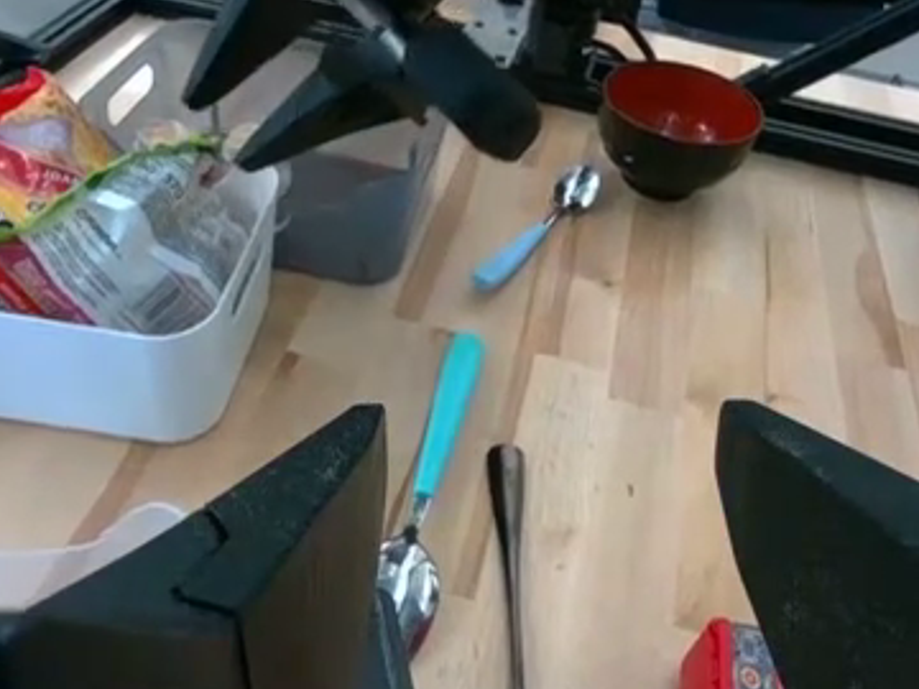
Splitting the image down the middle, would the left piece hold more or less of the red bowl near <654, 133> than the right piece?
less
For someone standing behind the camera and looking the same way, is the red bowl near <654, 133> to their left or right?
right
